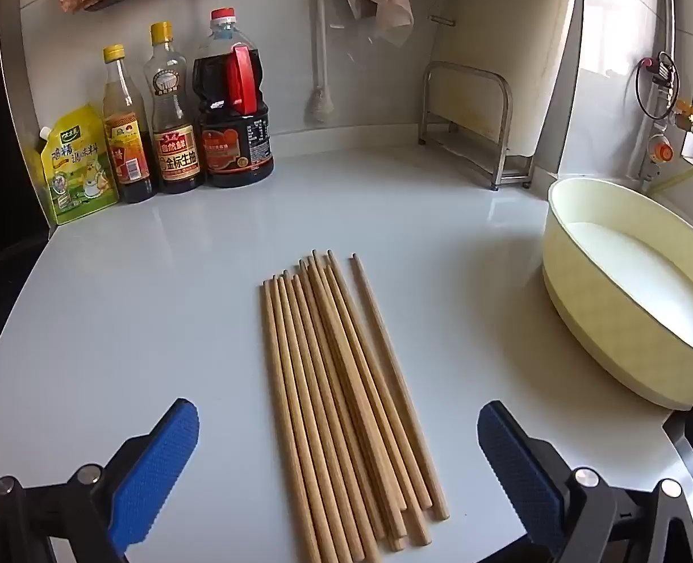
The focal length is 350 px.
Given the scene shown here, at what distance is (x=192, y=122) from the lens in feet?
1.383

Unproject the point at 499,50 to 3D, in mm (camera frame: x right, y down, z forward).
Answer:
(218, -332, 380)

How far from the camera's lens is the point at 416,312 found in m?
0.275

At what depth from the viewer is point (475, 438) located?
0.189m

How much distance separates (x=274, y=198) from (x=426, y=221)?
19.2cm

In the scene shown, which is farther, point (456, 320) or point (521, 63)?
point (521, 63)

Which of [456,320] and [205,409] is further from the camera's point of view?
[456,320]

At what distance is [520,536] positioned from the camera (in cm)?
13.7

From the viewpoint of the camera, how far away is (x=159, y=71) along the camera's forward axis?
351 mm

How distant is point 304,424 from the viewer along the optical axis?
195 millimetres

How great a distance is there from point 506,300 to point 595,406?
12.3 centimetres

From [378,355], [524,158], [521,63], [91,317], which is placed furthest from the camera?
[524,158]

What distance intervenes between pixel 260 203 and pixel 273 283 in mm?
167

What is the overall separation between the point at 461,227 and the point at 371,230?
0.105 meters

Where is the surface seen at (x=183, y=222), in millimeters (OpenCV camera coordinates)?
(-201, -75, 393)

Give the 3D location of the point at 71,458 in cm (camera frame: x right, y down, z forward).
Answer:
(-19.1, 11.9, 16.1)

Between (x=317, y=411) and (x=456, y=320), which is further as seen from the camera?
(x=456, y=320)

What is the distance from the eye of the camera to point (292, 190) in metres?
0.449

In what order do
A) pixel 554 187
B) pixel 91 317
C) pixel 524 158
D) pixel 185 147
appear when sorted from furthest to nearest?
pixel 524 158 → pixel 185 147 → pixel 554 187 → pixel 91 317

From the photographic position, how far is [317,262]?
314 mm

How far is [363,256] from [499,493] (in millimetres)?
237

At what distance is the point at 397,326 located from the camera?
0.861 feet

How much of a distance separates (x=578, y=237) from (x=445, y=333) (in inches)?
8.57
